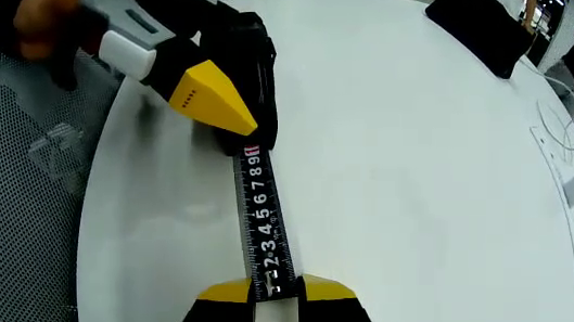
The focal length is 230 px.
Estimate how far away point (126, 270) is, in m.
0.13
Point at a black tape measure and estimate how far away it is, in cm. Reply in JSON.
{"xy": [264, 234], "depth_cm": 12.9}
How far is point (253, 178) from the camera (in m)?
0.15
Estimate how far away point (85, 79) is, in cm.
19.0
